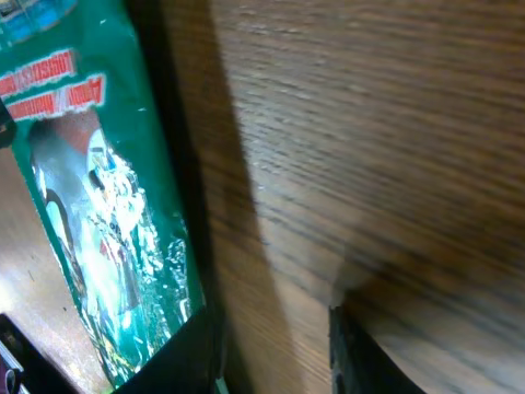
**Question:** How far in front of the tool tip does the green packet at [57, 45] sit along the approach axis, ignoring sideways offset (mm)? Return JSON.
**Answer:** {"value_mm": 35}

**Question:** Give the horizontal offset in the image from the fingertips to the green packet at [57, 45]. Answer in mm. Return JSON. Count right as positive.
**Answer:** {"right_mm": -60}

